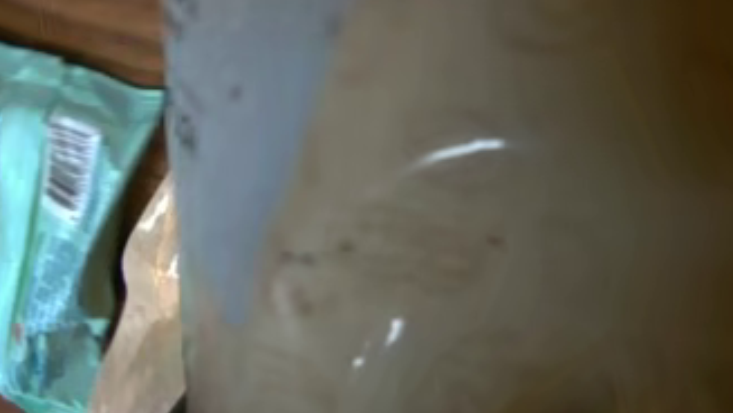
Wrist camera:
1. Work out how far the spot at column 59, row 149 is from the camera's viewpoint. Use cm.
19.6 cm
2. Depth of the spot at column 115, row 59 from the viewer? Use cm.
20.7 cm
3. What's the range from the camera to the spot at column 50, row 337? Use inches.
8.9 in
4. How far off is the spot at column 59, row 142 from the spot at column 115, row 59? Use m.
0.030 m
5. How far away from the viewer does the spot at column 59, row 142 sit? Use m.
0.196 m
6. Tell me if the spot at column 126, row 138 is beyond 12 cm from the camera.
yes
